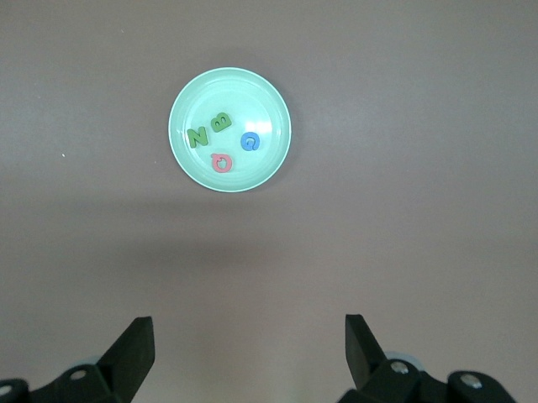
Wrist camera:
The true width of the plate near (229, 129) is 19.8 centimeters.
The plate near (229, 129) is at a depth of 54.4 centimeters.
